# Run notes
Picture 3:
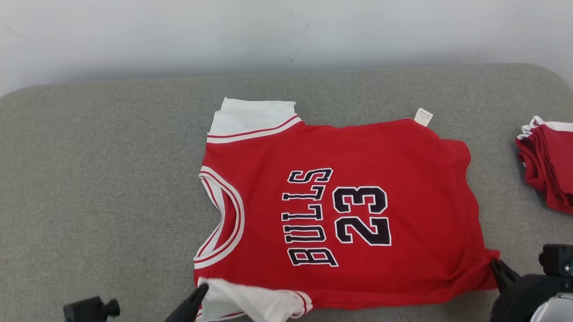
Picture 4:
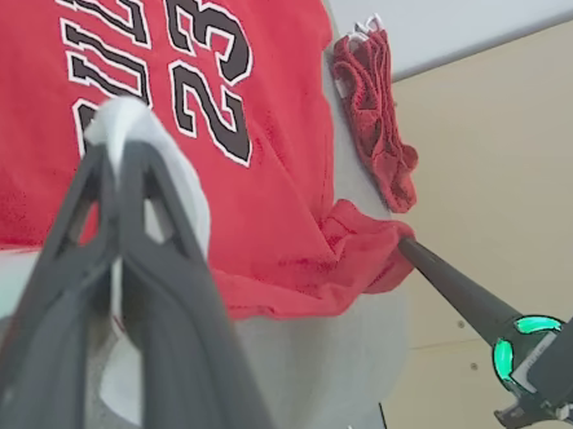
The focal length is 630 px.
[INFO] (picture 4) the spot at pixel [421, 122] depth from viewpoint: 1.39 m
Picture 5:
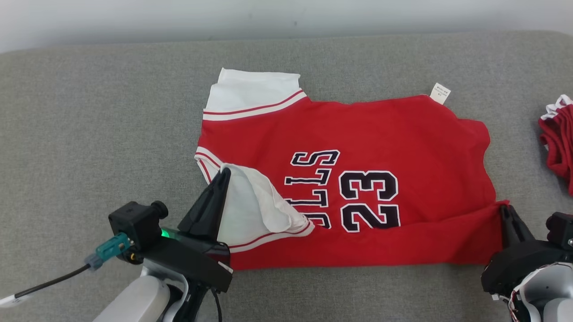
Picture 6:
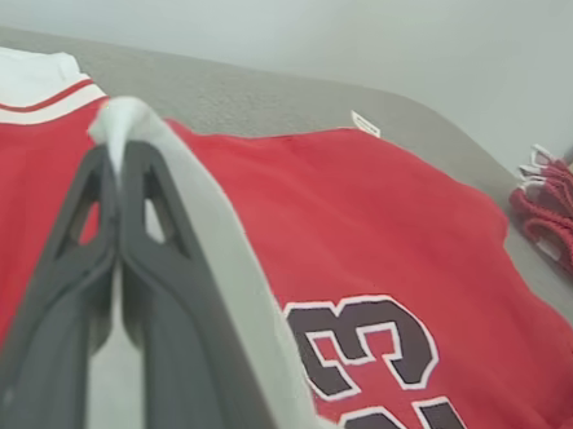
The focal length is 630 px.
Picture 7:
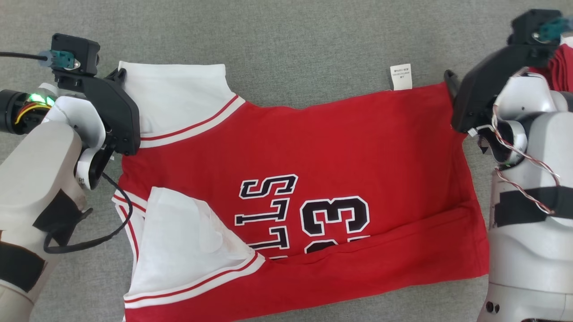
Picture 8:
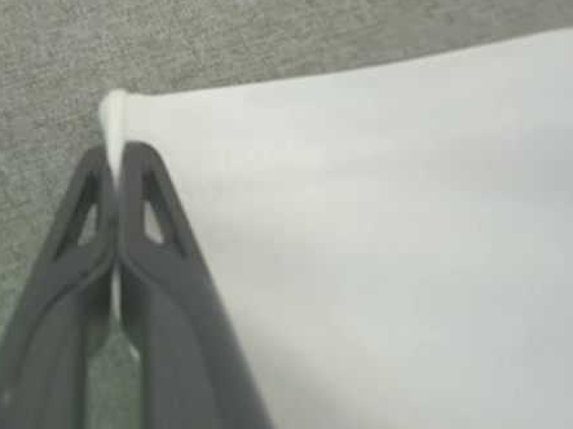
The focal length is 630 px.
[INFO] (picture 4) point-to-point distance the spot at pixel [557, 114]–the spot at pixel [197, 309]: 1.33 m
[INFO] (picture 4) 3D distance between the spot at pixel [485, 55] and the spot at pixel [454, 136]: 0.17 m
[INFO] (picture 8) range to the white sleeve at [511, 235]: 0.13 m
